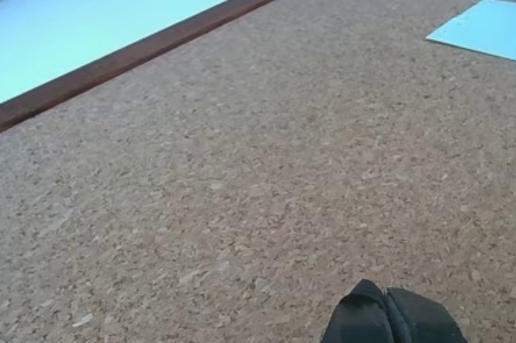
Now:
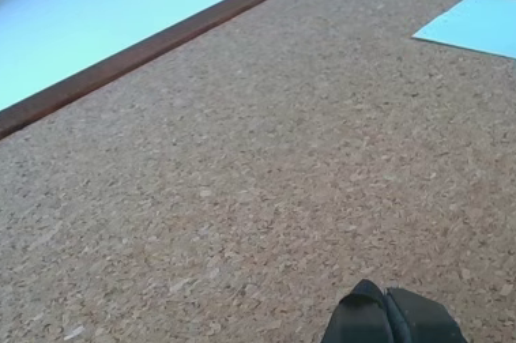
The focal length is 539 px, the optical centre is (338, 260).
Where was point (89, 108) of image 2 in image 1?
[101, 98]
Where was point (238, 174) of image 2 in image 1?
[250, 169]
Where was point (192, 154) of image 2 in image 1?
[204, 147]
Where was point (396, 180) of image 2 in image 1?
[408, 180]
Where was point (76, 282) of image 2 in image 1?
[86, 270]
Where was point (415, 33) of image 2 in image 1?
[429, 35]
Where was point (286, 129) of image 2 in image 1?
[298, 126]
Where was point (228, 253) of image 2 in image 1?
[238, 247]
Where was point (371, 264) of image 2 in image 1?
[381, 262]
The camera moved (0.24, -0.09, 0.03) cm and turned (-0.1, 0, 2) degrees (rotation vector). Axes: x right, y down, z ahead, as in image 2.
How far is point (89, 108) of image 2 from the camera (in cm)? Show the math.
In image 1: (101, 98)
Lens distortion: small
Corrected for the turn = (101, 98) rotated by (0.1, 0, -2) degrees = (95, 105)
Parallax in x = 95 - 89 = 6 px, too small to triangulate
Depth by eye ≈ 20.3 cm
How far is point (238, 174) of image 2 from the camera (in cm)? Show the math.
In image 1: (250, 169)
Lens distortion: small
Corrected for the turn = (250, 169) rotated by (0.1, 0, -2) degrees = (247, 171)
Parallax in x = 247 - 238 = 9 px, too small to triangulate
Depth by eye ≈ 15.7 cm
